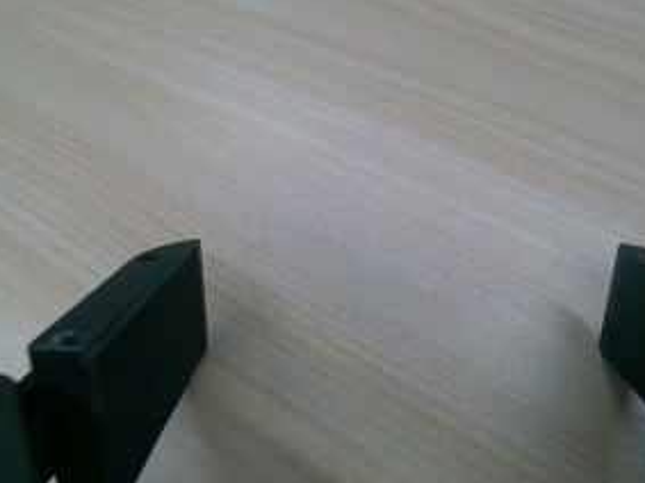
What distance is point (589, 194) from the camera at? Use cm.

11.8 cm

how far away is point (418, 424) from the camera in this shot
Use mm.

97 mm

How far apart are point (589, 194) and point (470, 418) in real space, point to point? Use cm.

6.3 cm

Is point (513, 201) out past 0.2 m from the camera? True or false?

false

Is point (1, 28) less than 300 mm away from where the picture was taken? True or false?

true

